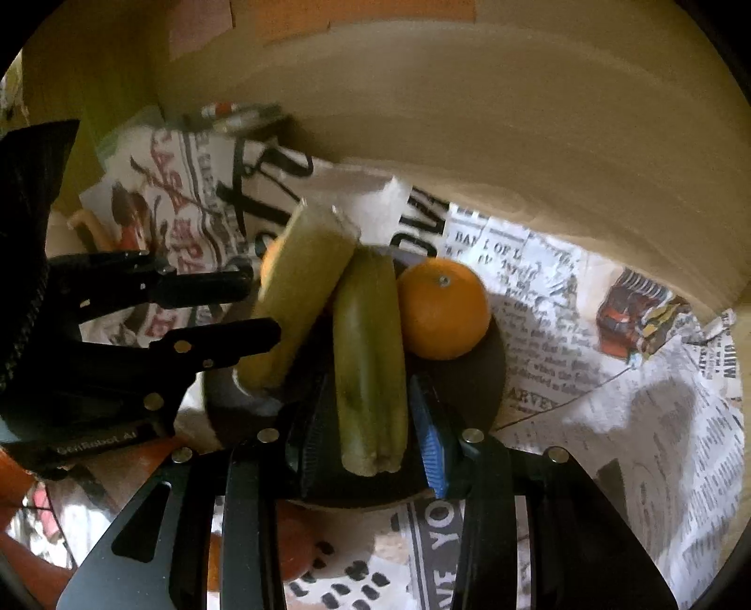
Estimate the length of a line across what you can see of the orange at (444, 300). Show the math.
Physical size ≈ 6.0 cm
Endpoints: (439, 257), (451, 359)
Apparent size = √((451 − 439)² + (359 − 257)²) = 103 px
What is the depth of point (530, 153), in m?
0.170
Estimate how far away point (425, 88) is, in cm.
17.2
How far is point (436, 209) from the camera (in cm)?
23.6
